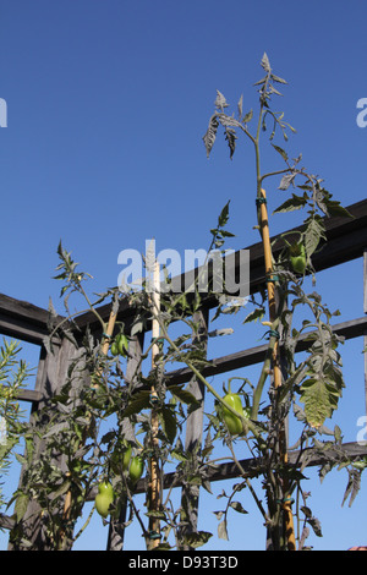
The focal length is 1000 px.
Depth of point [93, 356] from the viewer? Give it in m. Around 2.1 m
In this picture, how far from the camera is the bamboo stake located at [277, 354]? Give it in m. Around 1.5 m
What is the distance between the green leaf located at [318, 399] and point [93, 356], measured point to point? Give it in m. Around 0.8 m
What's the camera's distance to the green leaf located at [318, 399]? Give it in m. Around 1.4 m
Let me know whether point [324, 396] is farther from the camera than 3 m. No
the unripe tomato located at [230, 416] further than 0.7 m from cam Yes
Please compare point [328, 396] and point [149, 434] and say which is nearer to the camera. Point [328, 396]
